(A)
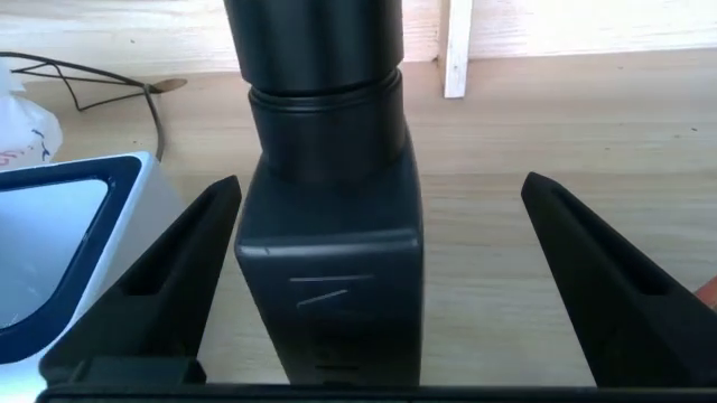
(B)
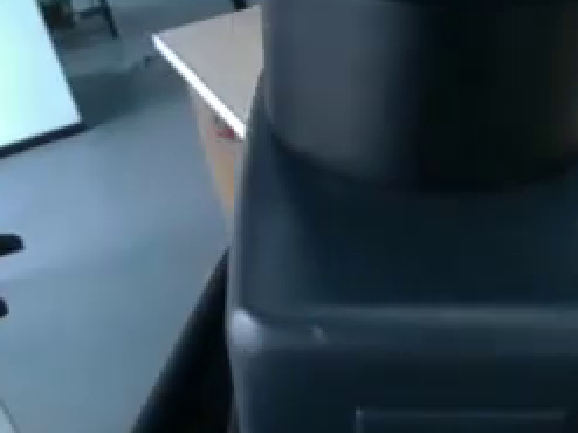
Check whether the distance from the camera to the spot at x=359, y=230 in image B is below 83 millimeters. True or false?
true

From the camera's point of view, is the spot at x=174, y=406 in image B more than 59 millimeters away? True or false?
true

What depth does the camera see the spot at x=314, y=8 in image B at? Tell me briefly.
Maybe 61 millimeters.

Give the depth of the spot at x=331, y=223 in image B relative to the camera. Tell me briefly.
Somewhere near 62 millimeters.

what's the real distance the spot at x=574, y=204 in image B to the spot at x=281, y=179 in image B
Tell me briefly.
About 25 millimeters, straight-line.

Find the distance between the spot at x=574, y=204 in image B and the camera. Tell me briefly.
Somewhere near 63 millimeters.

